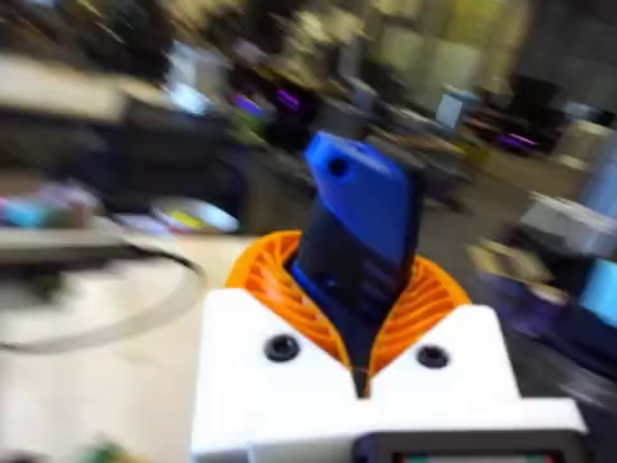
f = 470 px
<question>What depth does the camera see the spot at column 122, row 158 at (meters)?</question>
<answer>1.777m</answer>
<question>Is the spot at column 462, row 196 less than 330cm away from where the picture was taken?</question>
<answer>no</answer>
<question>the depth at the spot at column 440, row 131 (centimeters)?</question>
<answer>515.3cm</answer>
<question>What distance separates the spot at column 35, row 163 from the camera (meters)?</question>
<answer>2.059m</answer>
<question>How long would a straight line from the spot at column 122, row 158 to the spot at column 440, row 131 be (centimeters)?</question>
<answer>409.2cm</answer>
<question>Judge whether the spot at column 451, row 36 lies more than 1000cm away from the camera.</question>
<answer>no</answer>
